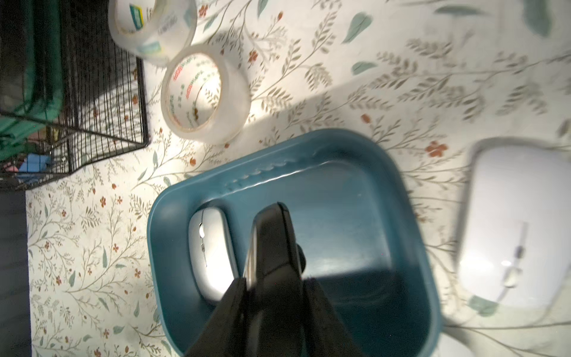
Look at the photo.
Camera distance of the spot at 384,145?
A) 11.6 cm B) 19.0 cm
B) 19.0 cm

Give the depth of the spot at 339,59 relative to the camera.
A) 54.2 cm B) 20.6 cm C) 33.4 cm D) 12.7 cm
B) 20.6 cm

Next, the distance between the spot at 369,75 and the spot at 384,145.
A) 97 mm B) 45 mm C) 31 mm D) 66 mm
D) 66 mm

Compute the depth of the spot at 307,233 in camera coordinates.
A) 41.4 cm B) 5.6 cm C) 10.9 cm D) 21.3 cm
D) 21.3 cm

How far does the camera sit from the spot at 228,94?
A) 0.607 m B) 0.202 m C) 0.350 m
B) 0.202 m

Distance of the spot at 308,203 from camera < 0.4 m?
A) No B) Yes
B) Yes

